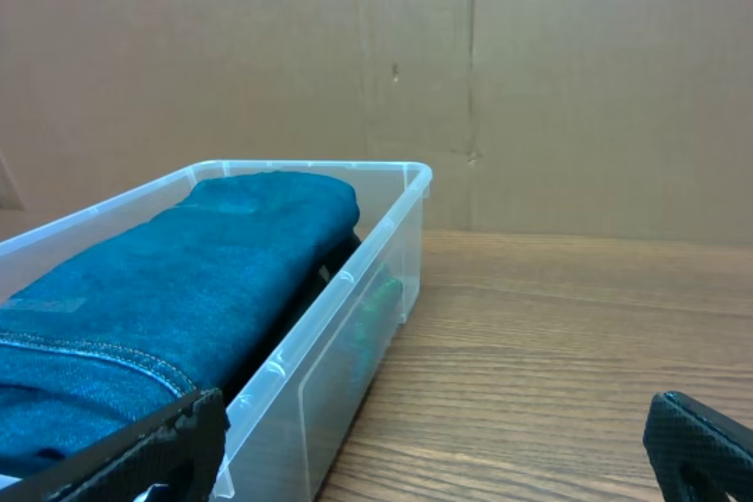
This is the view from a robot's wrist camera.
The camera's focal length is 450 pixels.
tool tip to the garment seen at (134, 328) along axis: 0.126 m
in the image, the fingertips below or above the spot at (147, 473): above
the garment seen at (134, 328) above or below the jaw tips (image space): above
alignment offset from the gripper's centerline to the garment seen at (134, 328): left by 0.160 m; down by 0.066 m
